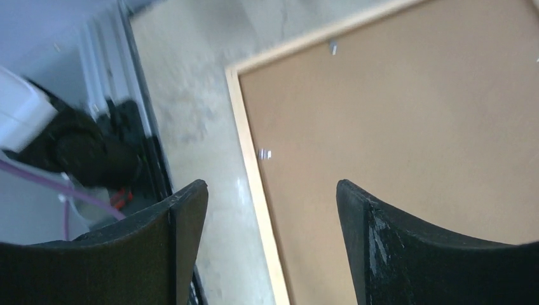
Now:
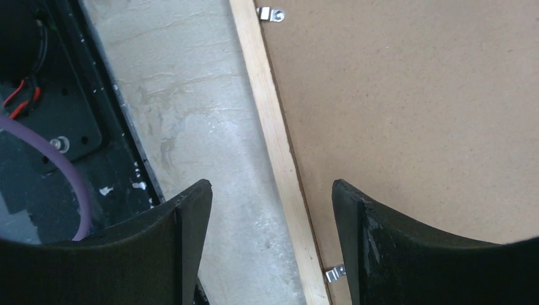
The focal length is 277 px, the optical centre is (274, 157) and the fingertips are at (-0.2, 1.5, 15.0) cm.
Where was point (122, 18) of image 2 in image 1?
[182, 153]
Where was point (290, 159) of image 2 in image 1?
[274, 244]
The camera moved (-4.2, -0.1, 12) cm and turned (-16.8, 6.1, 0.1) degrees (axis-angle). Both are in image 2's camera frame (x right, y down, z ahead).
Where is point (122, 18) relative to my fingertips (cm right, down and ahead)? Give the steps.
In image 1: (182, 153)
Lens distortion: small
Without the rotation = (182, 153) rotated by (16.8, -6.1, -0.1) degrees = (142, 67)
Disparity in y = 67 − 18 = 49 px
Pixels from centre = 67 − 157 = -90 px
Depth = (focal length × move down − pixels from centre × move ahead) ÷ disparity = (277 × (-0.1) − (-90) × 12) ÷ 49 = (-27.7 − (-1080)) ÷ 49 = 1052.3 ÷ 49 = 21.5 cm
Right of the camera ≈ -12.0 cm
Down from the camera ≈ -11.0 cm
Offset = (right, down, depth) − fingertips = (-12.0, -11.0, 21.5) − (-0.2, 1.5, 15.0) = (-11.8, -12.5, 6.5) cm
If I closed now, would that point be between the fingertips? no
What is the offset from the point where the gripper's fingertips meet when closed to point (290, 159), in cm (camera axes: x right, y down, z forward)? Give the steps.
In image 1: (274, 244)
Lens distortion: small
Without the rotation = (274, 244) rotated by (16.8, -6.1, -0.1) degrees = (245, 160)
Disparity in x = 245 − 290 = -45 px
Pixels from centre = 245 − 274 = -29 px
Depth = (focal length × move right − pixels from centre × move ahead) ÷ disparity = (277 × (-4.2) − (-29) × 12) ÷ (-45) = (-1163.4 − (-348)) ÷ (-45) = -815.4 ÷ (-45) = 18.1 cm
Right of the camera = (x − centre x) × depth ÷ focal length = (290 − 274) × 18.1 ÷ 277 = 1.0 cm
Down from the camera = (y − centre y) × depth ÷ focal length = (159 − 157) × 18.1 ÷ 277 = 0.1 cm
Offset = (right, down, depth) − fingertips = (1.0, 0.1, 18.1) − (-0.2, 1.5, 15.0) = (1.2, -1.4, 3.1) cm
If I closed now, would that point be between the fingertips? no
